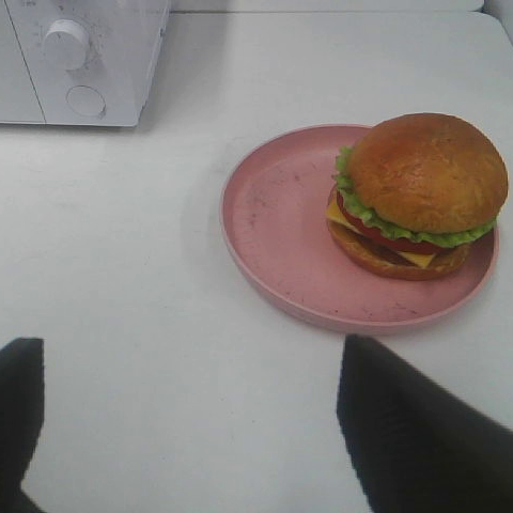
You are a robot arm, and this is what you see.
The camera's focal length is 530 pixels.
(1) If you read the image row by row starting at the bottom edge, which of the burger or the round button seen at <87, 102> comes up first?
Solution: The burger
(2) Cropping steadily from the right border, which object starts losing pixels first: the burger or the round button seen at <87, 102>?
Solution: The burger
(3) Scanning sideways across the image, starting from which edge, left or right, would the burger turn up later?
Solution: Left
(4) To protect a centred gripper from the round button seen at <87, 102>, on which side should a bumper pad go, right or left?
Solution: Left
(5) With a gradient filter shading the lower part of the frame, which of the round button seen at <87, 102> or the burger receives heavier shading?
Solution: The burger
